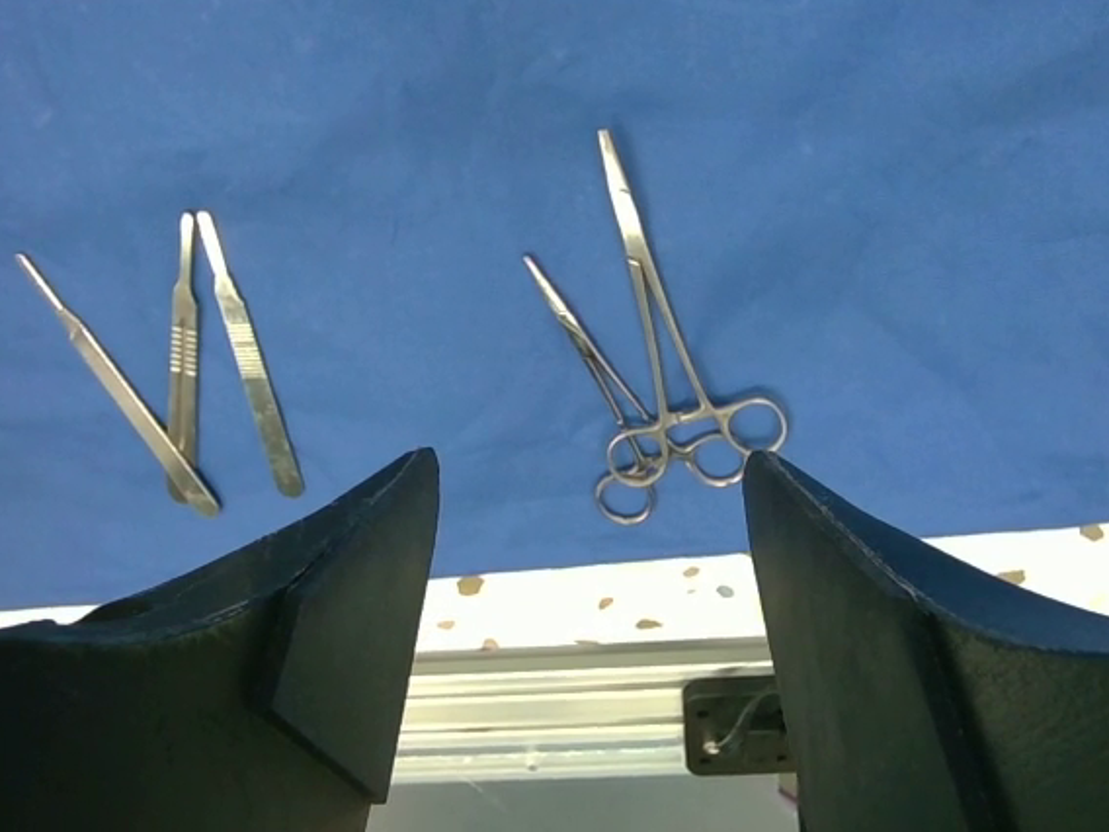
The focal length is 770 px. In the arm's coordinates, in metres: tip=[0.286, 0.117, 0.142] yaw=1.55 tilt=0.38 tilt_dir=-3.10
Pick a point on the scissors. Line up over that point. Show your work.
Scissors: pixel (635, 436)
Where the gripper would land: (603, 251)
Gap right in the picture ≈ 0.013 m
Gap up in the picture ≈ -0.078 m
Picture right, in the arm's axes = (cos(yaw), sin(yaw)) = (cos(1.55), sin(1.55)) = (0.021, 1.000)
Picture up, in the arm's axes = (-sin(yaw), cos(yaw)) = (-1.000, 0.021)
Move = gap right × picture right + gap up × picture up = 0.013 × (0.021, 1.000) + (-0.078) × (-1.000, 0.021) = (0.078, 0.011) m
Target = tip + move = (0.286, 0.117) + (0.078, 0.011) = (0.364, 0.128) m
Length of the move = √(0.078² + 0.011²) = 0.079 m
Lined up already (within 0.02 m)? 0.079 ≥ 0.02, so no
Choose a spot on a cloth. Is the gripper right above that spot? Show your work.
Cloth: pixel (908, 124)
Where the gripper would land: (603, 251)
Gap right in the picture ≈ 0.094 m
Gap up in the picture ≈ 0.042 m
Picture right, in the arm's axes = (cos(yaw), sin(yaw)) = (cos(1.55), sin(1.55)) = (0.021, 1.000)
Picture up, in the arm's axes = (-sin(yaw), cos(yaw)) = (-1.000, 0.021)
Move = gap right × picture right + gap up × picture up = 0.094 × (0.021, 1.000) + 0.042 × (-1.000, 0.021) = (-0.040, 0.095) m
Target = tip + move = (0.286, 0.117) + (-0.040, 0.095) = (0.246, 0.212) m
Length of the move = √((-0.040)² + 0.095²) = 0.103 m
Lined up (within 0.02 m)? 0.103 ≥ 0.02, so no
